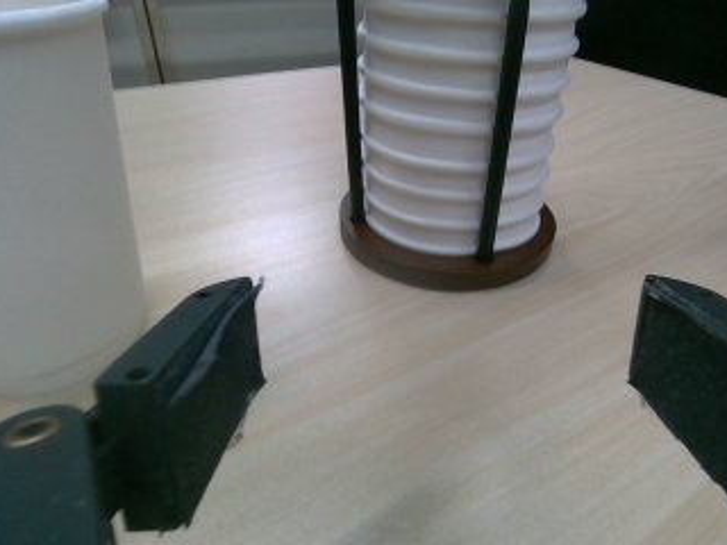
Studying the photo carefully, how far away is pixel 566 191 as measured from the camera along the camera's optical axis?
0.290 metres

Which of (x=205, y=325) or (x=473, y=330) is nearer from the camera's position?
(x=205, y=325)

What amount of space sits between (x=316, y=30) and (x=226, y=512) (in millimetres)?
1725

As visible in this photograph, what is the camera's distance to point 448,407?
15.9 centimetres

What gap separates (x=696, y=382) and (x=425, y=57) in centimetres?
13.5

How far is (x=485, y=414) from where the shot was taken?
157mm

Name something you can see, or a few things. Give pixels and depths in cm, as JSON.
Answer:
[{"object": "cup", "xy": [19, 194], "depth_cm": 12.8}]

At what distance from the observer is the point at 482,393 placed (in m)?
0.164

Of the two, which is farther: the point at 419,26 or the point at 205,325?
the point at 419,26

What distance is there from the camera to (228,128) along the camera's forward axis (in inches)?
14.51

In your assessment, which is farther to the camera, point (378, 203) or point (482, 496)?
point (378, 203)

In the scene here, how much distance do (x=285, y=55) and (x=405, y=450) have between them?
5.476 ft

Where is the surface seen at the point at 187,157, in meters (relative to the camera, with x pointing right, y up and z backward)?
(-0.113, 0.074, -0.323)

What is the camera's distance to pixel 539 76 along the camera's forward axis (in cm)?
17.4

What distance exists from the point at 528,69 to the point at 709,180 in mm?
220

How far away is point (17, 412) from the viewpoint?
16.0 cm

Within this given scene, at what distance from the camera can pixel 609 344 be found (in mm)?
184

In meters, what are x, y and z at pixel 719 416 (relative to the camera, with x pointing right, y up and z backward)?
(0.052, -0.021, -0.068)
